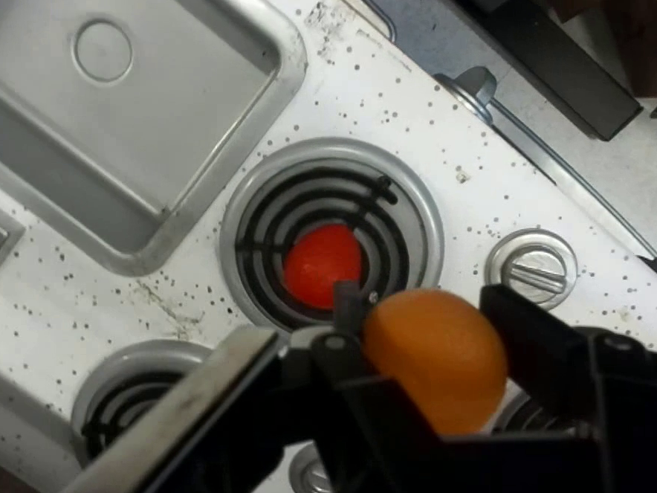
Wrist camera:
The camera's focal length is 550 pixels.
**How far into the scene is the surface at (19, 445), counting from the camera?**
~38.6 cm

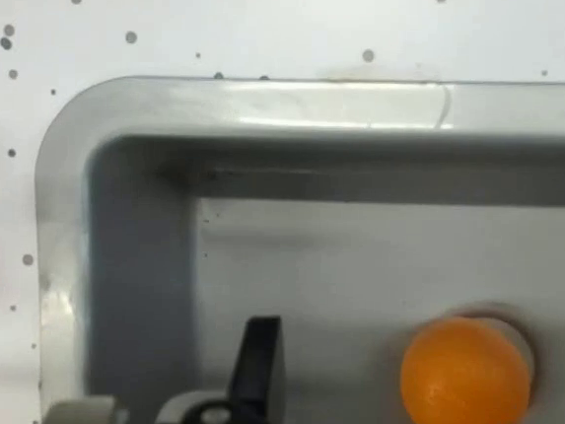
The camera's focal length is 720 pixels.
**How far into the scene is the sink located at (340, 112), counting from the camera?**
~19.1 cm

